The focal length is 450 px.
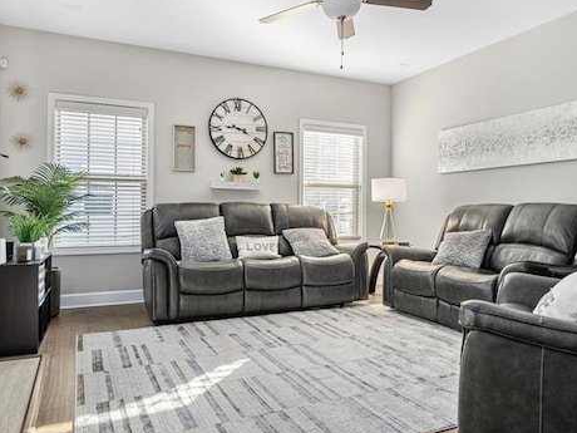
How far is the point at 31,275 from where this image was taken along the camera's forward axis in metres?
3.24

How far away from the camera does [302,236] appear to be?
4906 mm

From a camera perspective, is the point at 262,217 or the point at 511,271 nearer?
the point at 511,271

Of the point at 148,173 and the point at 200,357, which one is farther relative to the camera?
the point at 148,173

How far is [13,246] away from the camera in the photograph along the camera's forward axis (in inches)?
149

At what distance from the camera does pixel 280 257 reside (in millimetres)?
4582

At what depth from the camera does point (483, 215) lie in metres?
4.35

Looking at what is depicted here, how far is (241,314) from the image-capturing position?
4299 mm

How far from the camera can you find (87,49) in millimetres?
4712

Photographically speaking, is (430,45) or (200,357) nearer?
(200,357)

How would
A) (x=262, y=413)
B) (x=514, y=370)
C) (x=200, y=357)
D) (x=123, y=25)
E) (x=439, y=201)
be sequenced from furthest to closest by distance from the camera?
(x=439, y=201), (x=123, y=25), (x=200, y=357), (x=262, y=413), (x=514, y=370)

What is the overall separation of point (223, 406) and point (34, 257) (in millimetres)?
2033

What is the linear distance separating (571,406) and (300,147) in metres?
4.68

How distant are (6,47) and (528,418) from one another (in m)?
5.13

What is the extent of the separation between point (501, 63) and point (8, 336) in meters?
5.01

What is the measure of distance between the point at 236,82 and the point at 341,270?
8.52ft

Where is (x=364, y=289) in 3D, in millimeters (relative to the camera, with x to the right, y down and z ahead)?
(817, 776, 4833)

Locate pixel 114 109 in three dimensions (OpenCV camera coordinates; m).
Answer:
(-1.85, -1.14, 4.83)

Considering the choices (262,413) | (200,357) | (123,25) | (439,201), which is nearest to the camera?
(262,413)

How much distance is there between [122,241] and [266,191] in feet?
5.86

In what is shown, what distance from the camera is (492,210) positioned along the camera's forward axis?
14.2 ft

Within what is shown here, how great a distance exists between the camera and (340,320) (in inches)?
163

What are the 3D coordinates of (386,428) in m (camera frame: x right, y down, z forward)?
(0.46, 0.98, 2.11)
